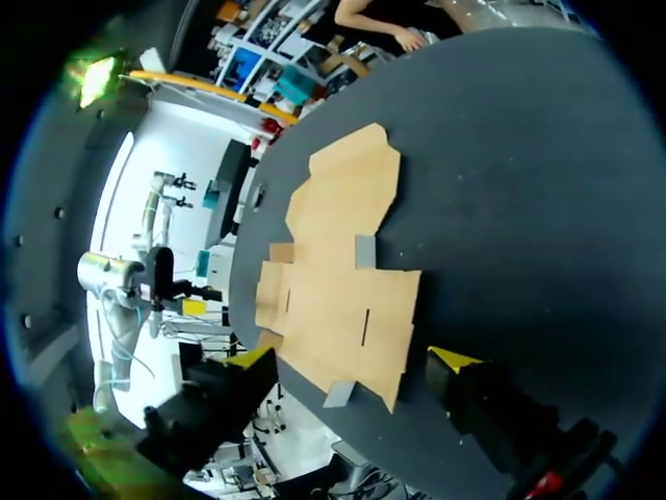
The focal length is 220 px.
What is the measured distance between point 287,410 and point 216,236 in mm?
1704

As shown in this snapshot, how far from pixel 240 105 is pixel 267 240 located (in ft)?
11.24

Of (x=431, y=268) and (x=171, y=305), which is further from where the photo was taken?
(x=171, y=305)

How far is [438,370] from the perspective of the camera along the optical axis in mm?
92

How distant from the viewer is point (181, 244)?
2.36m

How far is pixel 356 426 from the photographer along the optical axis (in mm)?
231

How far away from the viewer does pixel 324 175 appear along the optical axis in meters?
0.37

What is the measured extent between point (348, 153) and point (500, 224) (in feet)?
0.86

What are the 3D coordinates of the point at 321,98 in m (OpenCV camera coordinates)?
(-0.334, -2.055, 2.047)

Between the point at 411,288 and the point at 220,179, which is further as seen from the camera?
the point at 220,179

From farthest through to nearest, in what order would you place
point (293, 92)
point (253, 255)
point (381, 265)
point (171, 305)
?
point (293, 92) > point (253, 255) > point (171, 305) > point (381, 265)

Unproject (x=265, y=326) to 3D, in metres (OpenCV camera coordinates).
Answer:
(-0.169, 0.120, 0.413)

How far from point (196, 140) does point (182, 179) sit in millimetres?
2080

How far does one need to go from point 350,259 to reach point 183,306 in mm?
263

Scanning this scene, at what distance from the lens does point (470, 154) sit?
0.591 ft

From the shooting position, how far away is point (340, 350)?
0.27 metres

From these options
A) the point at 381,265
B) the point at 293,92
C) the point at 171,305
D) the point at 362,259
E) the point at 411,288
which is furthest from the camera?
the point at 293,92

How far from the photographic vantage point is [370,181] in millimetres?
279

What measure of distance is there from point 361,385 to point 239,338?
0.51 m

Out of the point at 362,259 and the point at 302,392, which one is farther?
the point at 302,392

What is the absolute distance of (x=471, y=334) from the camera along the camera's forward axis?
0.16m

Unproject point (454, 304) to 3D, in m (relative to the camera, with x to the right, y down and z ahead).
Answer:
(0.096, 0.033, 0.179)

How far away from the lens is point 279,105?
2.53 meters
